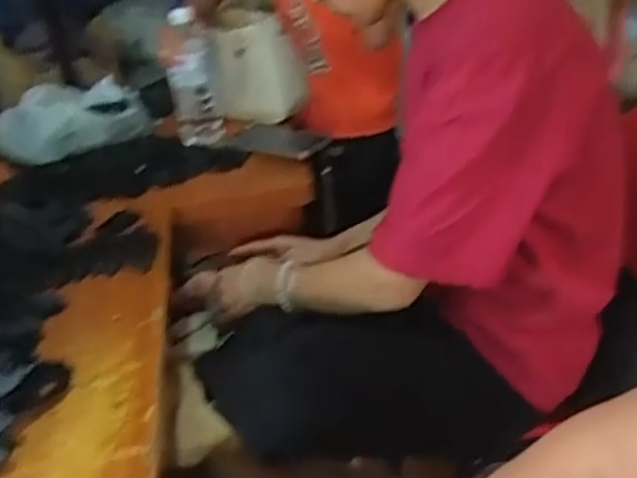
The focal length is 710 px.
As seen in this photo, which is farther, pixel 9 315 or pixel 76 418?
pixel 9 315

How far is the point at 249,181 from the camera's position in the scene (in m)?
1.011

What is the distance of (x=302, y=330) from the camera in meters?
0.682

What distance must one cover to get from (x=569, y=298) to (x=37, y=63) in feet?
6.628

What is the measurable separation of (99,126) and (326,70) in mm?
410

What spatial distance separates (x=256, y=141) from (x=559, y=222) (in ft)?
1.908

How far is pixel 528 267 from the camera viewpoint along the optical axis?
0.686 meters

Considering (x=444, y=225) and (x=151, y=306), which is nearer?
(x=444, y=225)

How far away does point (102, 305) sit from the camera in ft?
2.539

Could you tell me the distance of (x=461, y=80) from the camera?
599mm

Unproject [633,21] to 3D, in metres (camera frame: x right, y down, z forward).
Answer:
(0.951, -0.656, 2.107)

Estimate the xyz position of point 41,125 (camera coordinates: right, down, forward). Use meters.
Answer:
(-0.434, -0.178, 1.123)

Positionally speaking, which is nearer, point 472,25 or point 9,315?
point 472,25

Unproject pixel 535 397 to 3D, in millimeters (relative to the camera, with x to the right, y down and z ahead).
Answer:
(239, 174, 771)

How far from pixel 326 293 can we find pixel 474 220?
195 millimetres

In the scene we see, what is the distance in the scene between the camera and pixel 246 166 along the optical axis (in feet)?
3.444

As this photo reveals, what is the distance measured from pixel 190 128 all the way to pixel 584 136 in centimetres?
70.5

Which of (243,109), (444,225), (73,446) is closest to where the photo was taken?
(73,446)

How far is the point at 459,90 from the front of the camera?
60.2 centimetres

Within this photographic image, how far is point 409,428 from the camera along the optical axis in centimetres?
70.1

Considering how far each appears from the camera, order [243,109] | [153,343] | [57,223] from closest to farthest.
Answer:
[153,343] < [57,223] < [243,109]

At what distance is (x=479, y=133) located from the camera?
2.007ft

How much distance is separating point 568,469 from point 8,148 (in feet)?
3.394
